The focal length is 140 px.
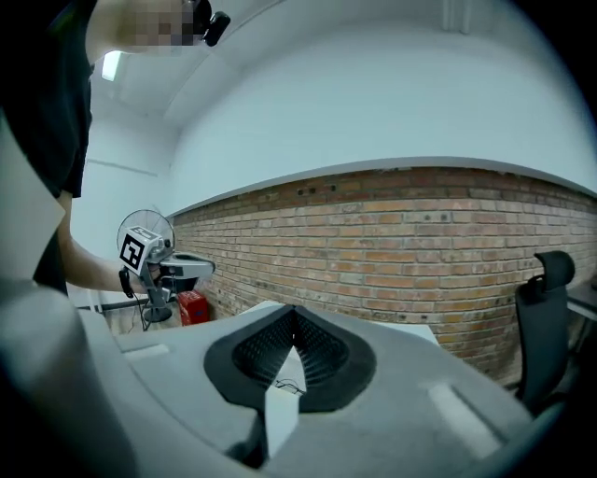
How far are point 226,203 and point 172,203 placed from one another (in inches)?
48.75

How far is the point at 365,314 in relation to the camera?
0.621m

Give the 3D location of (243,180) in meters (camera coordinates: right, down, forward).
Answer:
(-0.340, -0.367, 0.840)

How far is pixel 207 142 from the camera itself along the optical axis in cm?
113.7

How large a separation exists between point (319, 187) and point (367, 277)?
0.538 m

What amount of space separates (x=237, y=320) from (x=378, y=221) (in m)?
0.692

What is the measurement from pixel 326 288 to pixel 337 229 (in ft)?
1.062

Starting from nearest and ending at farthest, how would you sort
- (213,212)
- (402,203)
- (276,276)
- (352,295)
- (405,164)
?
(405,164) → (402,203) → (352,295) → (276,276) → (213,212)

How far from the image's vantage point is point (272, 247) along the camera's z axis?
2.944 feet

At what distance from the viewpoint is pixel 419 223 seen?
0.518 m

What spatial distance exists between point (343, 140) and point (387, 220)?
421 mm

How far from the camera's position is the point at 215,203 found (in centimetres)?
125.4

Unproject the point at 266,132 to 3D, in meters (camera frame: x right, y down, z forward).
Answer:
(-0.193, -0.671, 0.764)

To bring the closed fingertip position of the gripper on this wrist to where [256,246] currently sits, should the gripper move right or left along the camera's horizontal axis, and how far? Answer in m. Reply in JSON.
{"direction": "left", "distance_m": 0.280}

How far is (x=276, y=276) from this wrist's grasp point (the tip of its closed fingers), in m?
0.806

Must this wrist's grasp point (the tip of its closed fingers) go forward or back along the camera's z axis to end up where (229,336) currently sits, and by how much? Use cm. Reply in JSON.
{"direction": "back", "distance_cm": 4.5}

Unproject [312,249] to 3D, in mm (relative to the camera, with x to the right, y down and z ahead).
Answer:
(89, 66, 766)

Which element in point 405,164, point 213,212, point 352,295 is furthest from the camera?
point 213,212

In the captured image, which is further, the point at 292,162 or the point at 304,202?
the point at 304,202

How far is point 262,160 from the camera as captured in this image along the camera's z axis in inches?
30.25

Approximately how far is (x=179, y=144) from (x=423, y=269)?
3.283 meters

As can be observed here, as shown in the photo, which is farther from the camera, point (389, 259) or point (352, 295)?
point (352, 295)

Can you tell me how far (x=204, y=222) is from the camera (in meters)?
1.348

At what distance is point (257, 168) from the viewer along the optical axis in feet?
2.574

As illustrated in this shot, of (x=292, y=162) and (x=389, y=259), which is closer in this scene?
(x=389, y=259)

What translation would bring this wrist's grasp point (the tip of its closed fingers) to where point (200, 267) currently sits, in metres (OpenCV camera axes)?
(-0.183, 0.006, 0.136)

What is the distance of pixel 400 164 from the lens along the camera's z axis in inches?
19.33
